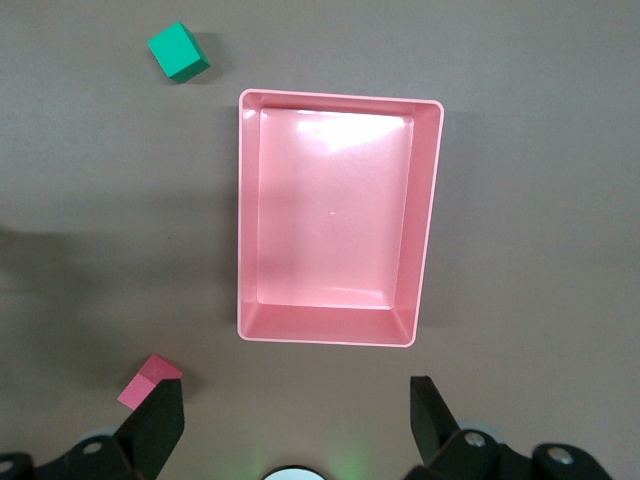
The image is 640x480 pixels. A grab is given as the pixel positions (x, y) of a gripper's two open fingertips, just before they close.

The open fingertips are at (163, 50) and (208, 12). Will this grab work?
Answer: No

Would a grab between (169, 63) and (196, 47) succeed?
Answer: No

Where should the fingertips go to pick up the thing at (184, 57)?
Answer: [[160, 69], [205, 41]]

